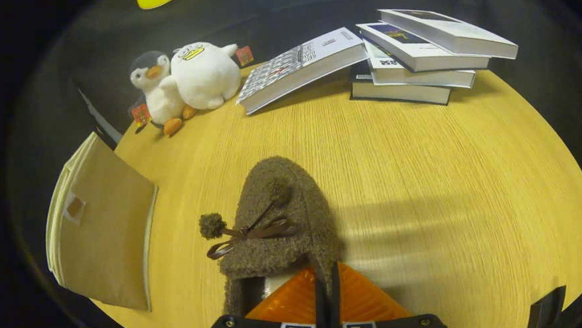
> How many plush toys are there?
Two plush toys
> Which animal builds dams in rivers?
The beaver
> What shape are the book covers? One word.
Rectangular
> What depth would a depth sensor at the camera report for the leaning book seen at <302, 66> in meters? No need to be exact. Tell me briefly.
The leaning book seen at <302, 66> sits 0.32 meters from the camera.
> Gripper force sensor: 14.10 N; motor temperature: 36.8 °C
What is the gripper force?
14.10 N
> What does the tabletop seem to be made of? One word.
Wood
